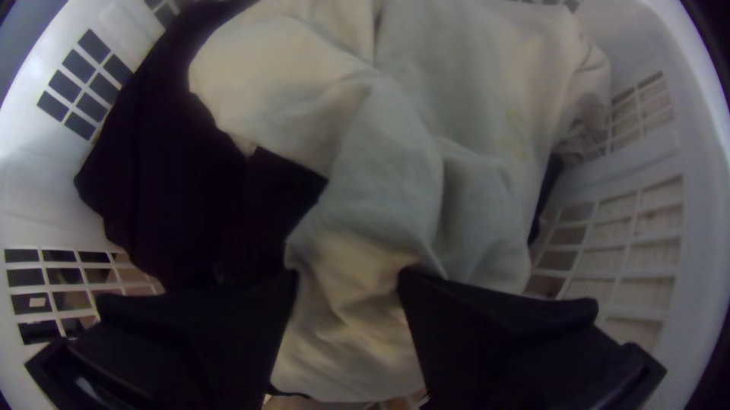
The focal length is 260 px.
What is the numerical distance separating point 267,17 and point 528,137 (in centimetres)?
19.3

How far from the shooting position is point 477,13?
0.13 m

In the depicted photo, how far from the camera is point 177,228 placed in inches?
6.88

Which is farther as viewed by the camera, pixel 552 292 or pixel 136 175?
pixel 136 175

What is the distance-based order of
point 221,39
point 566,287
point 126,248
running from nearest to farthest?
point 566,287 < point 221,39 < point 126,248

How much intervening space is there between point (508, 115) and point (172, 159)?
9.39 inches

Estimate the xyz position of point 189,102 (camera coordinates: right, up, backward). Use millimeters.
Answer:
(-121, 83, -164)

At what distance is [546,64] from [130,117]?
334mm

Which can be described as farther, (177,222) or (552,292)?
(177,222)

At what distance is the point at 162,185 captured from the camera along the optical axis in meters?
0.17

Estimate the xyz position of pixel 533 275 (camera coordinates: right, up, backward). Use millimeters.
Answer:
(130, -46, -145)

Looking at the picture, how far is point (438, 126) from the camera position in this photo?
5.23 inches

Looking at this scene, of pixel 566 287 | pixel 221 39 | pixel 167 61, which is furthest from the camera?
pixel 167 61

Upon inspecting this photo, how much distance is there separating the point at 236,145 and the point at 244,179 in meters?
0.03

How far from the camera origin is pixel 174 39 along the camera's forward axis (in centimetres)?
15.2

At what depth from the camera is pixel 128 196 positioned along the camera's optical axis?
0.559 ft

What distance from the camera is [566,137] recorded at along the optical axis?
0.15m

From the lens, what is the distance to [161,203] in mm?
172

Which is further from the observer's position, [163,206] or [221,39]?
[163,206]

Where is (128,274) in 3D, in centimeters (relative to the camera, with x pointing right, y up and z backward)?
(-20.1, -5.9, -17.3)

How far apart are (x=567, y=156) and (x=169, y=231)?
34.0 centimetres

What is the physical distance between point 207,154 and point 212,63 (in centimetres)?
6.6

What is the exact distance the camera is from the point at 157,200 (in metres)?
0.17
